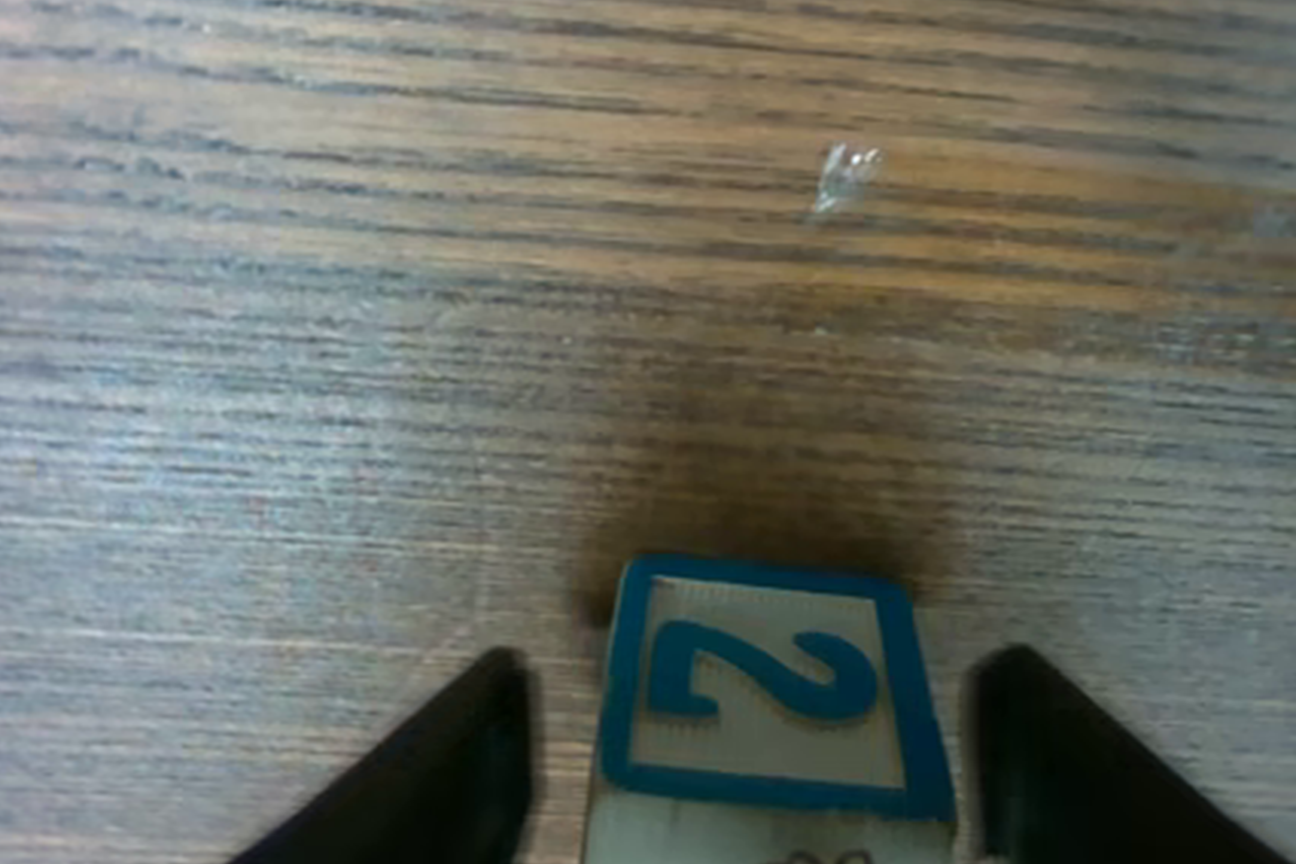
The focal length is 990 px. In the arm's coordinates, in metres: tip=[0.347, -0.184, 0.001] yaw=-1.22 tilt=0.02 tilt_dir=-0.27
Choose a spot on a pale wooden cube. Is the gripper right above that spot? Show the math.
Pale wooden cube: pixel (771, 783)
Spot straight below the gripper: (759, 698)
Gap right in the picture ≈ 0.001 m
Gap up in the picture ≈ 0.005 m (measured parallel to the ground, though from here the point appears below the landing spot)
Picture right, in the arm's axes = (cos(yaw), sin(yaw)) = (cos(-1.22), sin(-1.22)) = (0.344, -0.939)
Picture up, in the arm's axes = (-sin(yaw), cos(yaw)) = (0.939, 0.344)
Move = gap right * picture right + gap up * picture up = 0.001 * (0.344, -0.939) + 0.005 * (0.939, 0.344) = (0.005, 0.001) m
New position = tip + move = (0.347, -0.184) + (0.005, 0.001) = (0.352, -0.183) m
Length of the move = sqrt(0.005^2 + 0.001^2) = 0.005 m
Lined up (within 0.02 m)? 0.005 < 0.02, so yes
